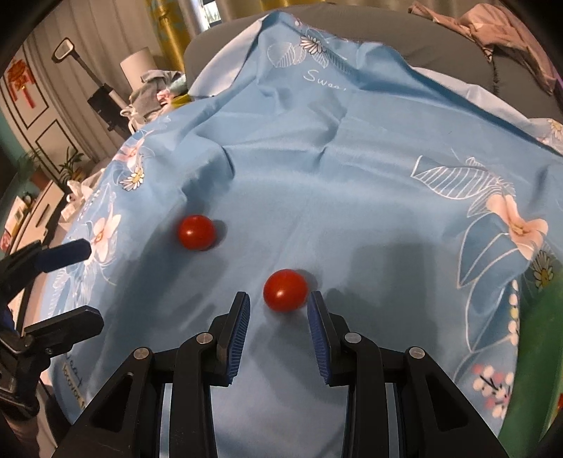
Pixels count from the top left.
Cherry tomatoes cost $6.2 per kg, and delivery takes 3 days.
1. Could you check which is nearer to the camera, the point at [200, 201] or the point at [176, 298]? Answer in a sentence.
The point at [176, 298] is closer.
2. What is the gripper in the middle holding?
Nothing; its fingers are open.
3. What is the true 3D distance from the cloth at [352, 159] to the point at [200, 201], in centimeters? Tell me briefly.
Roughly 14.4 cm.
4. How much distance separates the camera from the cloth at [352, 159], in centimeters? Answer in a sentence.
It's about 17.1 cm away.
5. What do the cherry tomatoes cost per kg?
$6.2 per kg
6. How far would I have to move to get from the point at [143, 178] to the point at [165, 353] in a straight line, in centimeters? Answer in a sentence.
The distance is about 28.1 cm.
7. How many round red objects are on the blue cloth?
There are two round red objects on the cloth.
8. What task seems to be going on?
The robot seems to be reaching to pick up a small round red item from the cloth.
